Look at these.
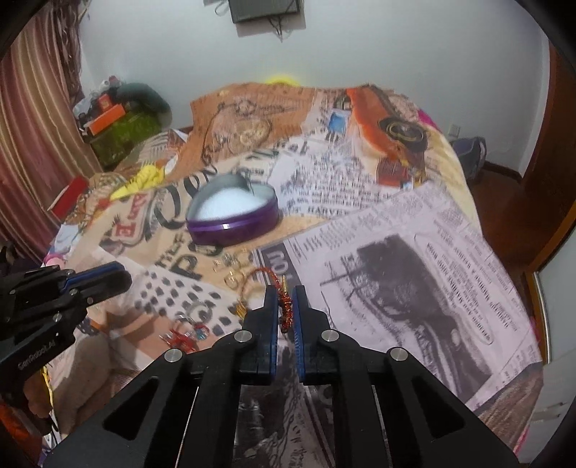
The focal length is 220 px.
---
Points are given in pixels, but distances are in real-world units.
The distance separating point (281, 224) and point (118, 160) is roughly 169.1 centimeters.
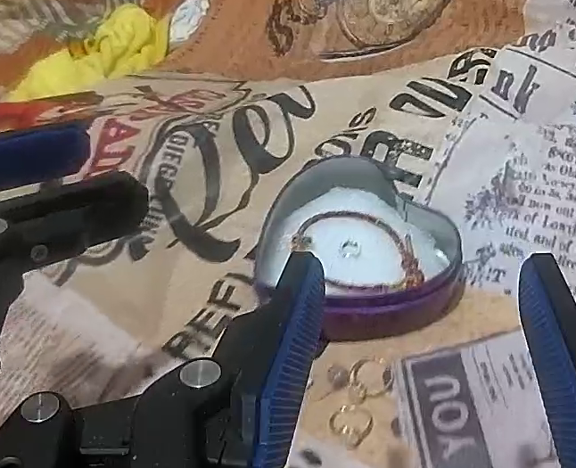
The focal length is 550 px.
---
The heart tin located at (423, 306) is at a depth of 25.2 centimeters.
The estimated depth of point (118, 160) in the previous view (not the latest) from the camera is 127.5 centimeters.
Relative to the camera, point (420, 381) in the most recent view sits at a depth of 24.5 centimeters.
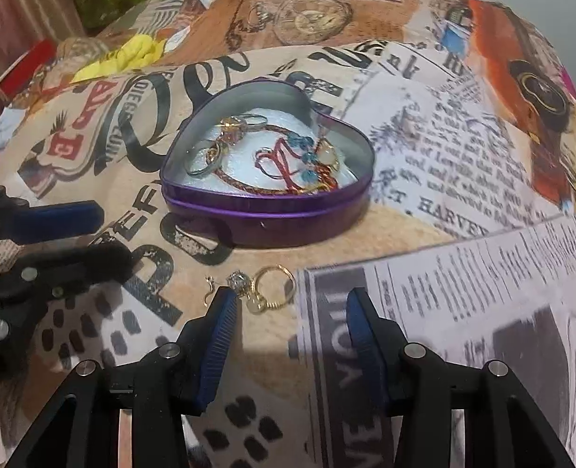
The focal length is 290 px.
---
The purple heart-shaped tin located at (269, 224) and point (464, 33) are 55.0 centimeters apart.
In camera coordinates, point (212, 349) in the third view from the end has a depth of 7.1 centimeters.
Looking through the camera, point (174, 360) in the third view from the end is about 6.1 centimeters away.
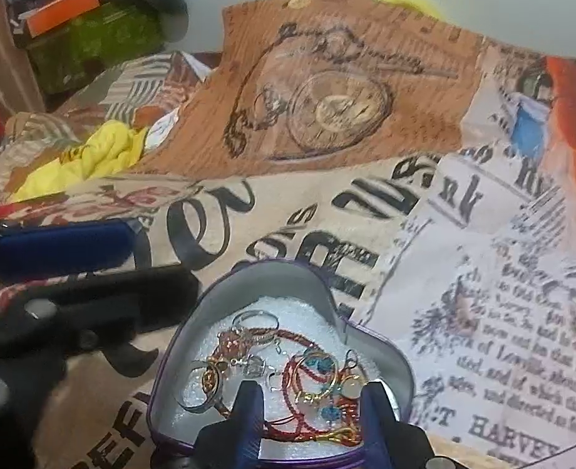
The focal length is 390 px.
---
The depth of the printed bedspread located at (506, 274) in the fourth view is 19.0 centimeters.
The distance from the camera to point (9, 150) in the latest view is 72.5 centimeters.
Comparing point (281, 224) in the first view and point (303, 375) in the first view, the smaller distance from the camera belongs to point (303, 375) in the first view.
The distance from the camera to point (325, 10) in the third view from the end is 56.1 centimeters.
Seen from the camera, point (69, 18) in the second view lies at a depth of 92.1 centimeters.
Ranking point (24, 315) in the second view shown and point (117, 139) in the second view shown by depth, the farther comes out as point (117, 139) in the second view shown.
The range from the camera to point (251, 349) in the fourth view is 15.7 centimeters.
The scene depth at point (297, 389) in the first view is 10.6 centimeters.
